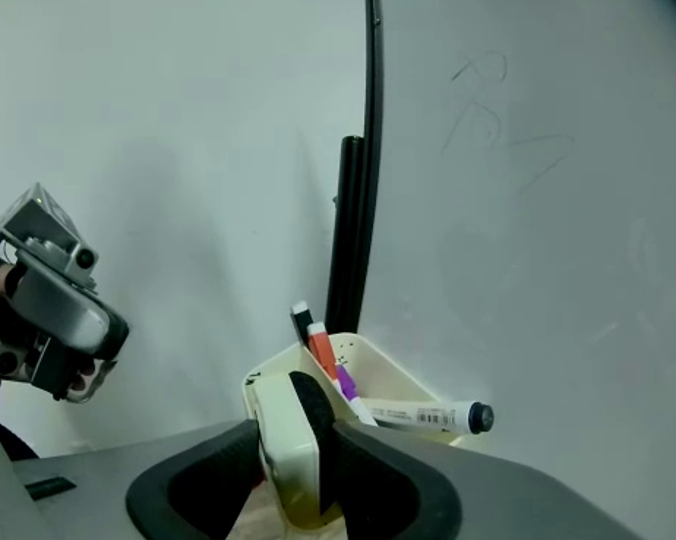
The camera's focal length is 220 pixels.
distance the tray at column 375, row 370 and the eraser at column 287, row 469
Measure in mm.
roughly 105 mm
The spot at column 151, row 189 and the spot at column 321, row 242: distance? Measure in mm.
roughly 497 mm
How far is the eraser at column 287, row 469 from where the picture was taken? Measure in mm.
roughly 72 mm
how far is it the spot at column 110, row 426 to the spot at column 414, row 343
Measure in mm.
roughly 927 mm
